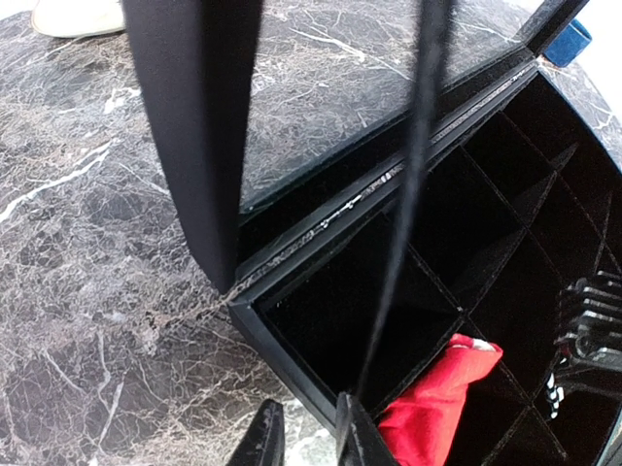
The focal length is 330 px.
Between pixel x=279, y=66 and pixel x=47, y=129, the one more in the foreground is pixel x=47, y=129.
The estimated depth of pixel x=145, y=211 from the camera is 8.1 in.
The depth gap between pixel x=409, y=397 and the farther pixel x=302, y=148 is 3.8 in.
